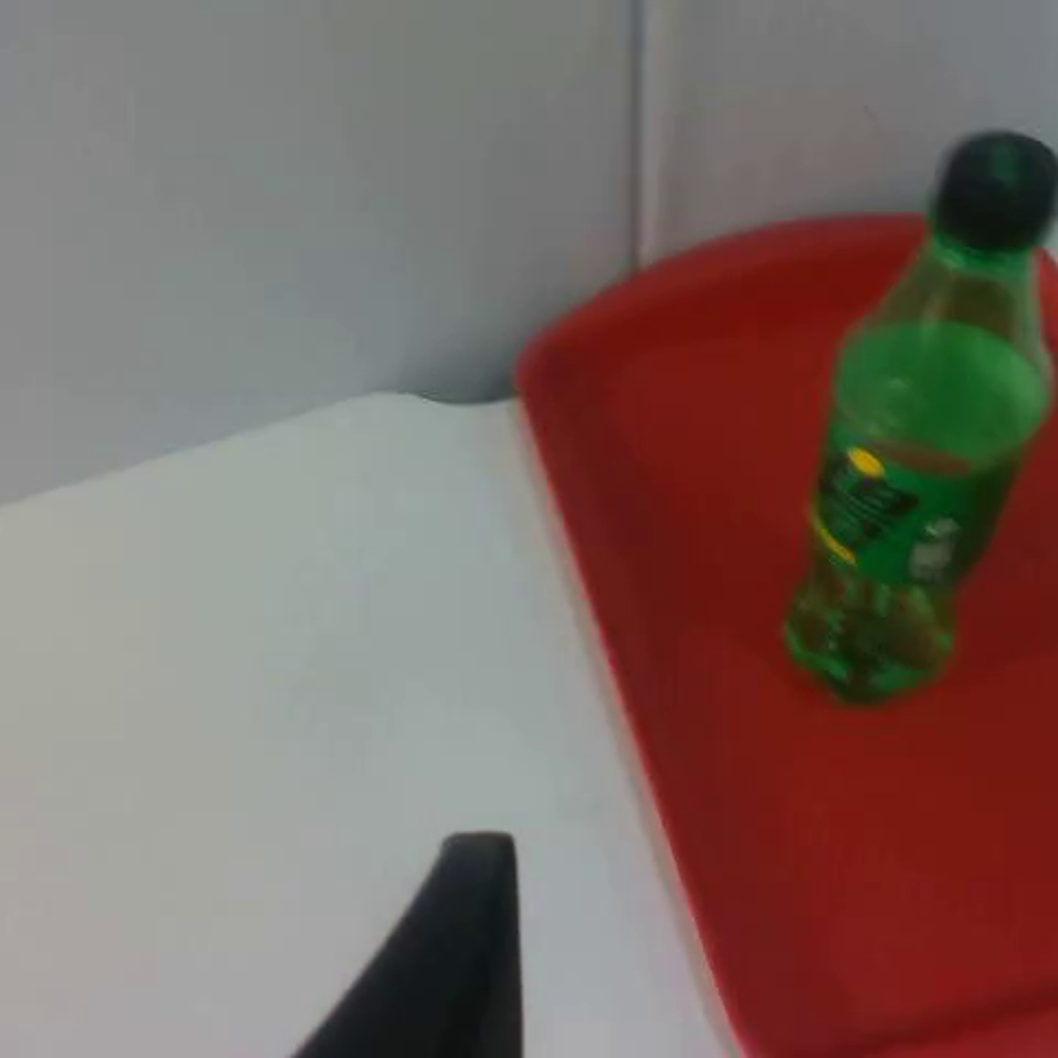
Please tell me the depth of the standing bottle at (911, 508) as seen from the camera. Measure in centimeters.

40.1 cm.

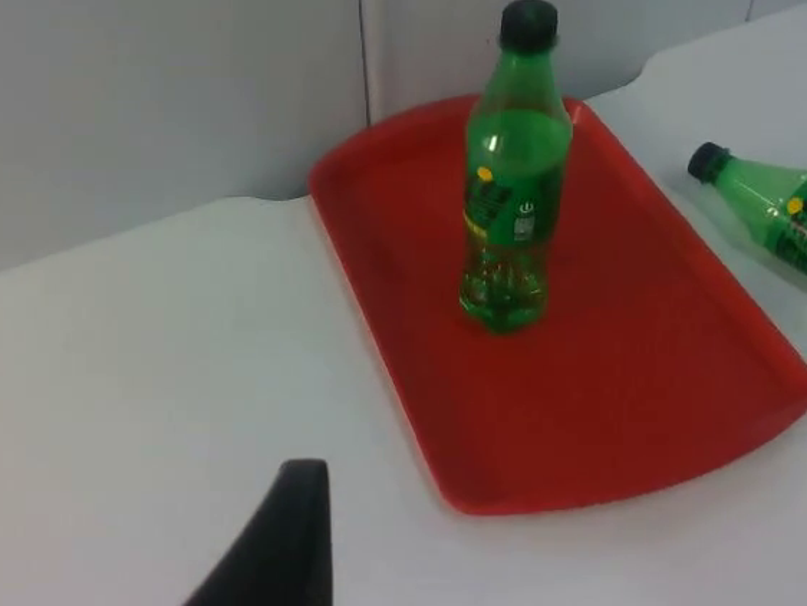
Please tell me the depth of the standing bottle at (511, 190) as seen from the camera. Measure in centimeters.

51.1 cm.

